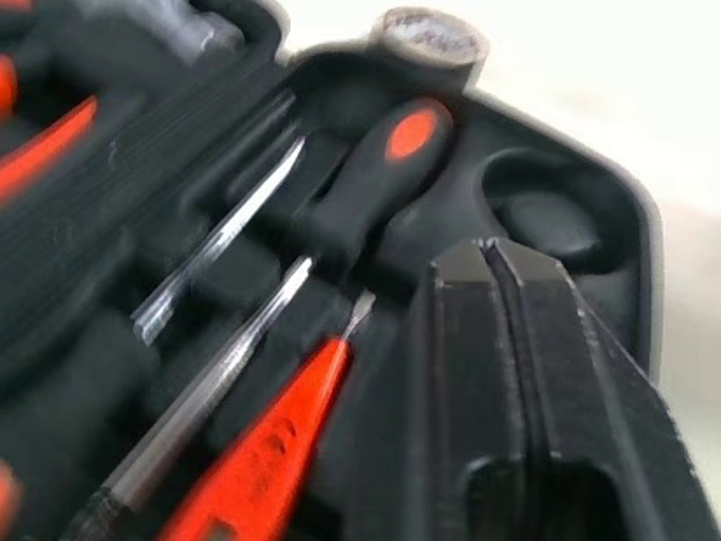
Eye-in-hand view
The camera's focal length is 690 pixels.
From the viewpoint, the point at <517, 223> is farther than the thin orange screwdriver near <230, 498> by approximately 0.09 m.
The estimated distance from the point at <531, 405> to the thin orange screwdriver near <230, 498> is 0.09 m.
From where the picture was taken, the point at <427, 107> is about 0.24 m away.
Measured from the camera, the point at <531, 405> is 0.06 m away.
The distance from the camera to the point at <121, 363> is 0.16 m.
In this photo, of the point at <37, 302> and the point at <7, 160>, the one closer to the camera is the point at <37, 302>.
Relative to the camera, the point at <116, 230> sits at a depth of 0.18 m.
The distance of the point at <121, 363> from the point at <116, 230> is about 0.04 m.
